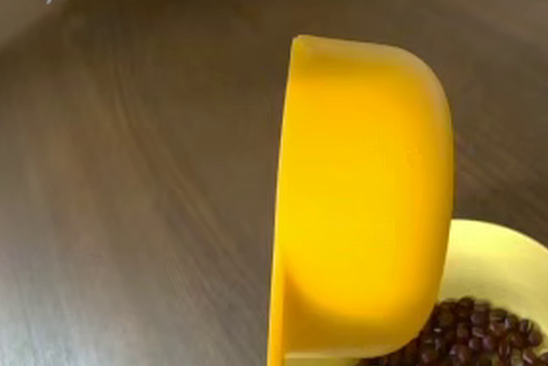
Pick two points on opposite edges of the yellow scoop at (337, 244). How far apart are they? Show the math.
Real size ≈ 2.8 cm
Endpoints: (275, 240), (444, 252)
Size in the image = √((444 - 275)² + (252 - 240)²) = 169 px
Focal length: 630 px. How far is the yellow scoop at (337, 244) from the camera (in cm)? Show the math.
Distance = focal length × real size / size in the image = 630 × 2.8 / 169 = 10.4 cm
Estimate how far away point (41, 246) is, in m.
0.538
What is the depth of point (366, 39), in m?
0.509
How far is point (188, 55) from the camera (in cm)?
62.2
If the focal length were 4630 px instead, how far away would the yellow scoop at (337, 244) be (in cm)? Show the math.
Distance = focal length × real size / size in the image = 4630 × 2.8 / 169 = 76.7 cm
